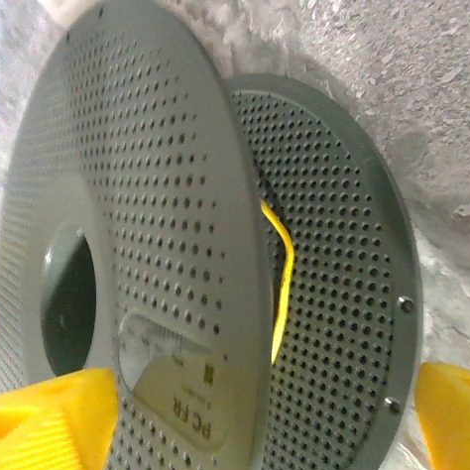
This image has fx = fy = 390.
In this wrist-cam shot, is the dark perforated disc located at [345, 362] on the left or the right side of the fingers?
right
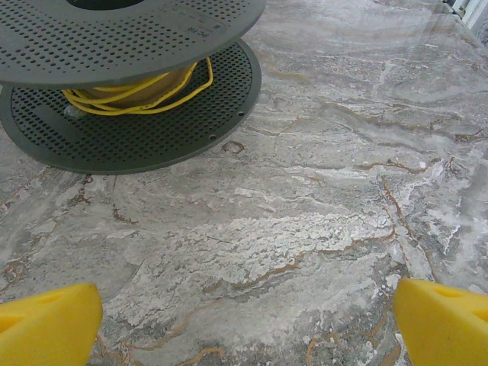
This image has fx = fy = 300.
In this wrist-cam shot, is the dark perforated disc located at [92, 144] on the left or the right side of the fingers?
left
